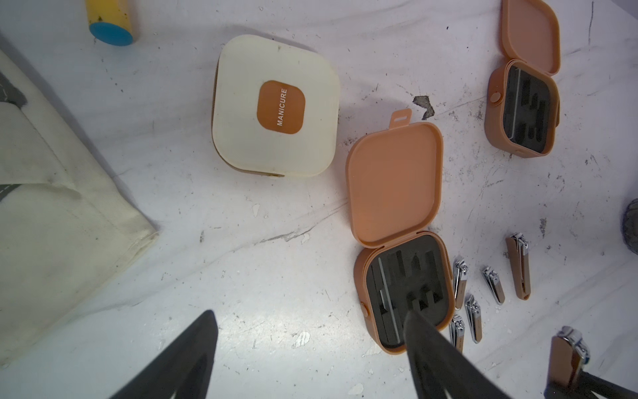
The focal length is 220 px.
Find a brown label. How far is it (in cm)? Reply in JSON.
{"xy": [282, 100], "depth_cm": 19.5}
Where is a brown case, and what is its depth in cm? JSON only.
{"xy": [530, 35], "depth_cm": 31.4}
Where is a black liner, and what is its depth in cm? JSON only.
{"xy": [413, 262], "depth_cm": 24.7}
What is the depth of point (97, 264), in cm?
17.4
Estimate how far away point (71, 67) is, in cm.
17.5
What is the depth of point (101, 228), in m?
0.173
